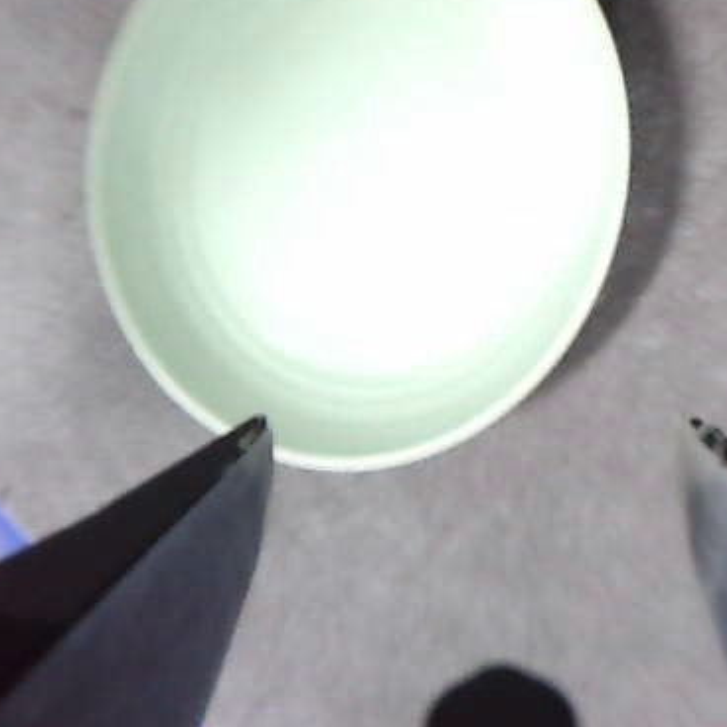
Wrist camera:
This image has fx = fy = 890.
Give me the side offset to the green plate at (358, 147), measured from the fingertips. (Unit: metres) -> I'd say 0.047 metres to the left.
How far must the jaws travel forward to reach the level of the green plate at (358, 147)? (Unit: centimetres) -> Looks like 19.8 centimetres.
